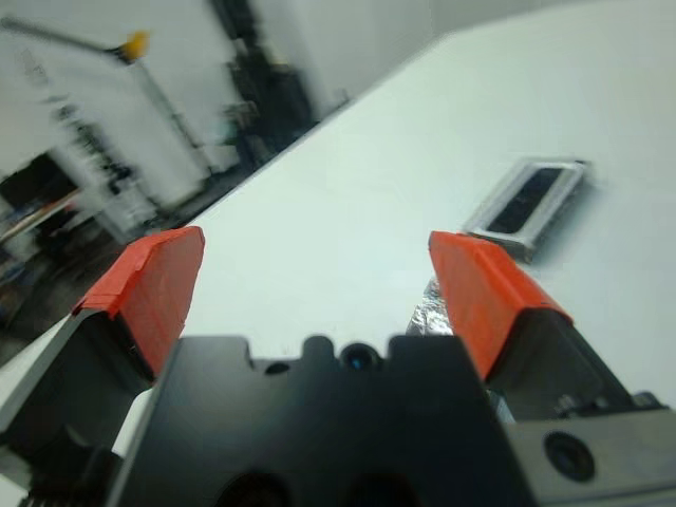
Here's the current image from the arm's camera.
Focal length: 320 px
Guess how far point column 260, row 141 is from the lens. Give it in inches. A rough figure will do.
The z-distance from the camera to point column 260, row 141 is 66 inches.

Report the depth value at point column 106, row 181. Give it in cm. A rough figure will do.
The camera sees point column 106, row 181 at a depth of 160 centimetres.

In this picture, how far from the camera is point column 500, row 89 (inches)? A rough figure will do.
The camera is separated from point column 500, row 89 by 19 inches.

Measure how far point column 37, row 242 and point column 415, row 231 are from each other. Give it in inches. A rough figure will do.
The actual distance between point column 37, row 242 and point column 415, row 231 is close to 97 inches.

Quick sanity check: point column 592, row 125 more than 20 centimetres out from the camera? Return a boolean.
true

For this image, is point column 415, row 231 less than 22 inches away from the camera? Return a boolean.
true

